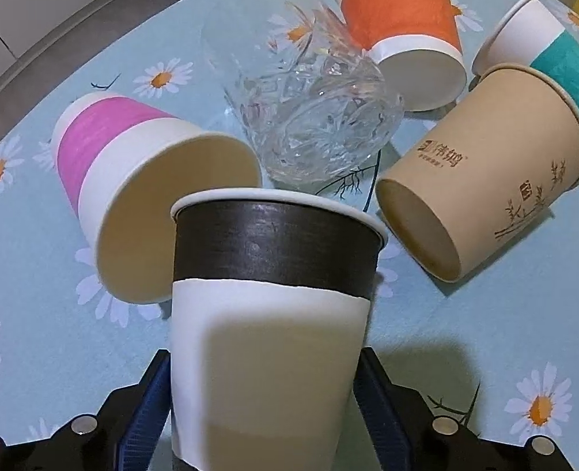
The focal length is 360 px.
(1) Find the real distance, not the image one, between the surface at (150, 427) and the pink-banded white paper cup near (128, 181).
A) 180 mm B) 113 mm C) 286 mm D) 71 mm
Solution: D
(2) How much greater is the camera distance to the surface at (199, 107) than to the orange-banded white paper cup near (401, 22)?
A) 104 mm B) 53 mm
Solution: B
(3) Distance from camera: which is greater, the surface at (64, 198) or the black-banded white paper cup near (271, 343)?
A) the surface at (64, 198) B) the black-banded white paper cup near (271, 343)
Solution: A
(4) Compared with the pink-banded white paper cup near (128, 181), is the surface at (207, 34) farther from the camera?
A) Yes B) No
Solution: A
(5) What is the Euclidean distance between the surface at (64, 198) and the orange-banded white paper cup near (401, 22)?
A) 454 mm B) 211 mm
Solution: B
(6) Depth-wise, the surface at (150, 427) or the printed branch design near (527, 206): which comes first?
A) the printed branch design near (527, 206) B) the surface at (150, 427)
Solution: B
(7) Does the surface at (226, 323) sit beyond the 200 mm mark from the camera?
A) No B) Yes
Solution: A
